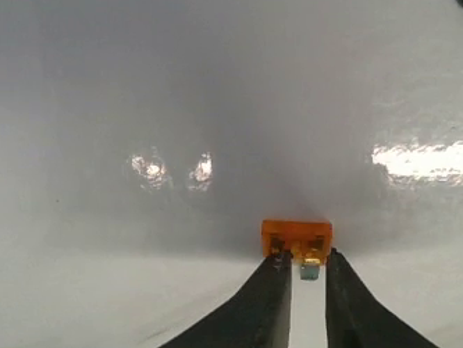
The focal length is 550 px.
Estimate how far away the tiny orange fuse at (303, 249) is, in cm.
15.0
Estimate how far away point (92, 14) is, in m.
0.120
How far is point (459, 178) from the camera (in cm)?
14.3
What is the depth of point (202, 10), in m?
0.120
